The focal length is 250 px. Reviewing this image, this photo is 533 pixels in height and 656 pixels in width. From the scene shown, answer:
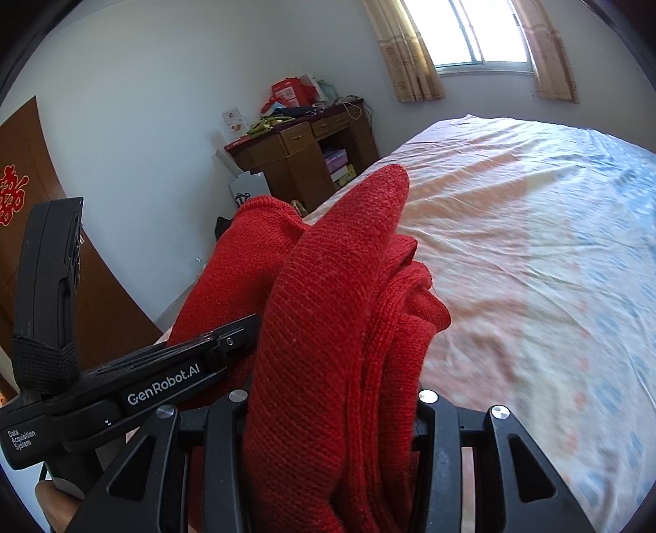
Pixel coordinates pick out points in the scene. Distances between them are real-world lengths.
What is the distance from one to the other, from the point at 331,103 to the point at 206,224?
4.461 feet

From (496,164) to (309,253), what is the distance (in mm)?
499

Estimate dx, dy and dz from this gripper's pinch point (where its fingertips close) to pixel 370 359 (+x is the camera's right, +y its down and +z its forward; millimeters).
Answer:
(12, -11, -47)

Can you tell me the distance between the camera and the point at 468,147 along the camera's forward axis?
497mm

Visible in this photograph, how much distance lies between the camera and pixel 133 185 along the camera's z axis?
3.766ft

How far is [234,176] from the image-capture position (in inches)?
66.67

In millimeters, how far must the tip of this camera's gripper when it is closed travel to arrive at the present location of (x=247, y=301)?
54

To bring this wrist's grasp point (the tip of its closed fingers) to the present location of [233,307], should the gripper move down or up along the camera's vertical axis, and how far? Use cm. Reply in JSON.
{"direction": "up", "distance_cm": 2.3}

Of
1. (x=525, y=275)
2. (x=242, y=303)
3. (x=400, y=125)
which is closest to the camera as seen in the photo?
(x=242, y=303)

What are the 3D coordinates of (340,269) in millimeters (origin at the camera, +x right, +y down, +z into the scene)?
(3, -4, 78)

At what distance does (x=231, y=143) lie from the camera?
150.4 centimetres

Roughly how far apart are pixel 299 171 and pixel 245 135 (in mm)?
450

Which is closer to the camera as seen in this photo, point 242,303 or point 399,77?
point 242,303

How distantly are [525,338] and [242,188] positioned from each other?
183.5 centimetres

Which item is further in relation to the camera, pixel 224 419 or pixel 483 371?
pixel 483 371

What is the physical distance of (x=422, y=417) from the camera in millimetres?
74

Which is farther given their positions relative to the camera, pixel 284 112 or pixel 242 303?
pixel 284 112

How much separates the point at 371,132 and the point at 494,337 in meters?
2.313

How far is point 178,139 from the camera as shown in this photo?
1.295 metres

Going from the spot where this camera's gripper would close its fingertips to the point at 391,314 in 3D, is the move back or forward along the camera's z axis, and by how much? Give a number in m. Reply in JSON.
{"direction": "back", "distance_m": 0.036}

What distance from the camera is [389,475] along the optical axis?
0.061 m

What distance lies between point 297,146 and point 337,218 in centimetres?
158.7

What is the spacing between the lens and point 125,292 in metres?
1.123

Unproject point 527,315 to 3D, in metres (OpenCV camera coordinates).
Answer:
(0.161, 0.026, 0.160)

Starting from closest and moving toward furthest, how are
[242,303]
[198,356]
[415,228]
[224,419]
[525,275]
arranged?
1. [224,419]
2. [198,356]
3. [242,303]
4. [525,275]
5. [415,228]

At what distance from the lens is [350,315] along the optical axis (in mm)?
75

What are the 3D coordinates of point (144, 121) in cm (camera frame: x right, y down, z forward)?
(-122.6, -105.9, 105.9)
